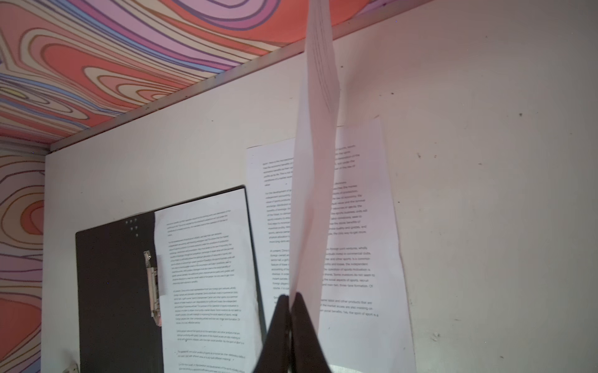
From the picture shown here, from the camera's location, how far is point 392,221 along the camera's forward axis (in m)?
0.262

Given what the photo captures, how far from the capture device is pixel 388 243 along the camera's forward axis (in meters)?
0.263

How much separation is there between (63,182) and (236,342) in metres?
0.615

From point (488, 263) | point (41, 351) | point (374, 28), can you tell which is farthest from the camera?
point (41, 351)

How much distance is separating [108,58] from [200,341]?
480mm

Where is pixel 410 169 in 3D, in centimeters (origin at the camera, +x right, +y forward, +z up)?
(15.3, 26.0, 1.9)

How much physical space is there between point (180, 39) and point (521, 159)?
1.547ft

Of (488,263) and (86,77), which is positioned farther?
(86,77)

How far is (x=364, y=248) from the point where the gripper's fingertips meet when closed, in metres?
0.207

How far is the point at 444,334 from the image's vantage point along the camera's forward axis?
0.236m

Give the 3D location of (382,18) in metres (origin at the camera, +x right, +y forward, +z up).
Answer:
(0.132, 0.291, 0.219)

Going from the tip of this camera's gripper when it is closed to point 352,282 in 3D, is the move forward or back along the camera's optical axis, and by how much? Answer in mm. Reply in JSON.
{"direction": "forward", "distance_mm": 182}

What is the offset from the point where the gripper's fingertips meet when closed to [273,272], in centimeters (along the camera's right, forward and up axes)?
(-2.0, 22.5, -7.5)

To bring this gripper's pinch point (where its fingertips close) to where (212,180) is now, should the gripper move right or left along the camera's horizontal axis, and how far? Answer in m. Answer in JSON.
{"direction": "left", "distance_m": 0.134}

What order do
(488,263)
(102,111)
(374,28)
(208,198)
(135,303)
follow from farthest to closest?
1. (102,111)
2. (135,303)
3. (208,198)
4. (374,28)
5. (488,263)

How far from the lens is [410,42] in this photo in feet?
0.891

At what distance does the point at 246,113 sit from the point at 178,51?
14.6 centimetres

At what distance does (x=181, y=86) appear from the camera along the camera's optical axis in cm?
43.2

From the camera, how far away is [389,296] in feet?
0.850

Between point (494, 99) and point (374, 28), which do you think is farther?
point (374, 28)

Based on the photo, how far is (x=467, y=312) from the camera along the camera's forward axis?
0.230 m

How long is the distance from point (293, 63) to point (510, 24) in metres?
0.260

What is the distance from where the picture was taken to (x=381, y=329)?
0.260 meters

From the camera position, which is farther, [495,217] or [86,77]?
[86,77]

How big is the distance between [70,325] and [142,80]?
572mm

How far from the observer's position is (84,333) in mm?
479

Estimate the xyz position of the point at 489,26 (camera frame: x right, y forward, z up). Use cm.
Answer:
(23.4, 24.2, 17.2)
